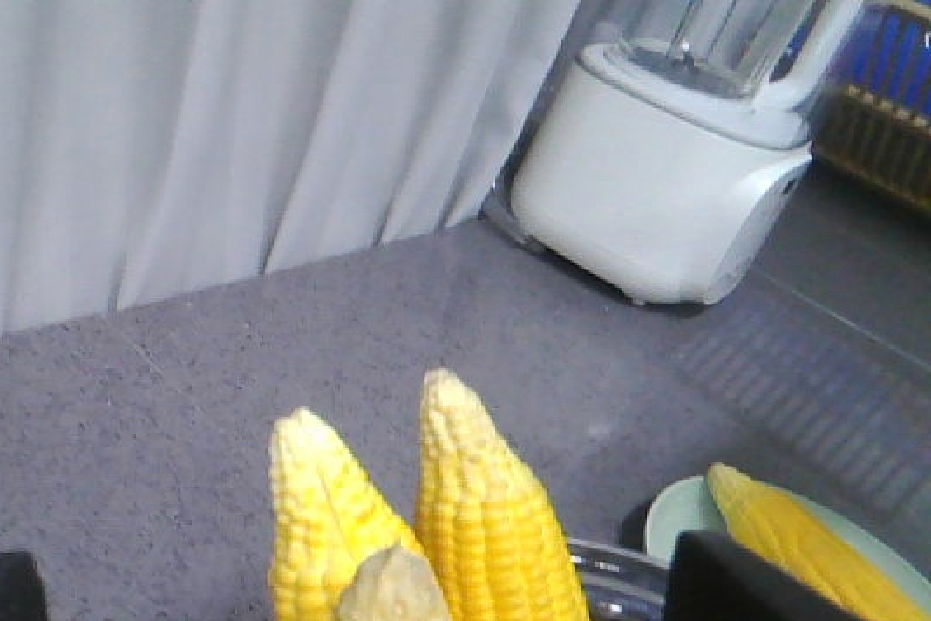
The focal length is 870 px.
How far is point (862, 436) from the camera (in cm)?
71.9
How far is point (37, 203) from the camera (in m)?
0.480
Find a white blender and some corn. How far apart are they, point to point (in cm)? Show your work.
White blender: at (670, 156), depth ≈ 68.6 cm
Corn: at (487, 527), depth ≈ 22.7 cm
Gap in the image plane ≈ 30.6 cm
Depth gap = 68.6 - 22.7 = 45.9 cm
Total distance = √(gap in the image plane² + depth gap²) = √(30.6² + 45.9²) = 55.2 cm
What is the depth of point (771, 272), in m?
0.965
